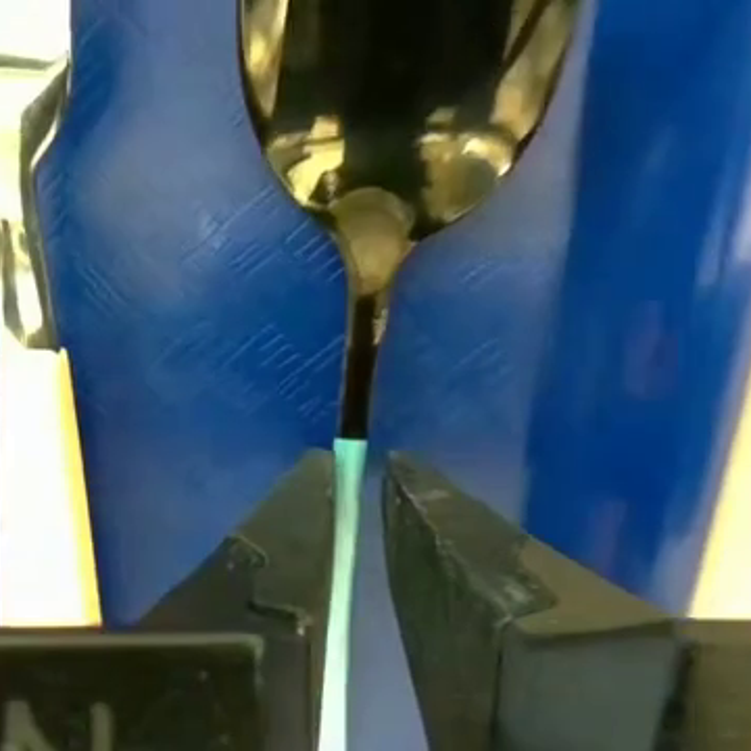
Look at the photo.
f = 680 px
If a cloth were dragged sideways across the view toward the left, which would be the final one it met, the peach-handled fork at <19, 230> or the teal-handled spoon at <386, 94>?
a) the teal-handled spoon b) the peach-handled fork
b) the peach-handled fork
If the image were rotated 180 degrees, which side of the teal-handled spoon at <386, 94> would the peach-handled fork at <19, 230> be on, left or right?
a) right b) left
a) right
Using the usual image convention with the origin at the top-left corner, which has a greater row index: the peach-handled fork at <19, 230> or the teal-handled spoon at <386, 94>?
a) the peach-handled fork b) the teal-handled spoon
a) the peach-handled fork
